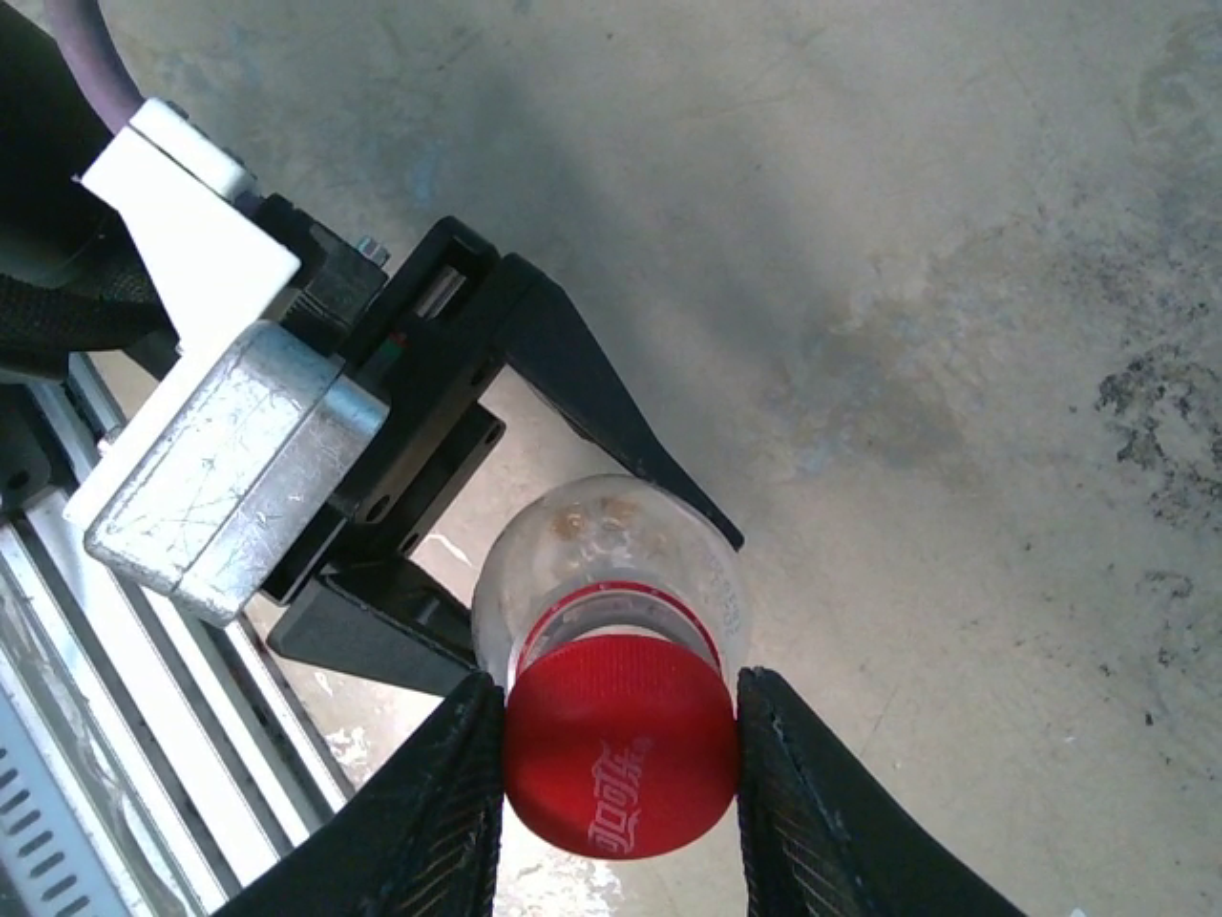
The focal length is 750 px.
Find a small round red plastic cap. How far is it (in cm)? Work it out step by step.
Location: (621, 736)
Endpoints: (621, 635), (621, 858)
Span in the image = 858 - 635 = 223 px
Physical span ≈ 2.7 cm
Distance from the camera = focal length * physical span / span in the image = 750 * 2.7 / 223 = 9.1 cm
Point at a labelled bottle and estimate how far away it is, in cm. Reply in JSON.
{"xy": [608, 610], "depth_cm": 10.6}
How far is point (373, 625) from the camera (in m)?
0.169
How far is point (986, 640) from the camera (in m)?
0.328
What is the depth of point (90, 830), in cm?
34.0
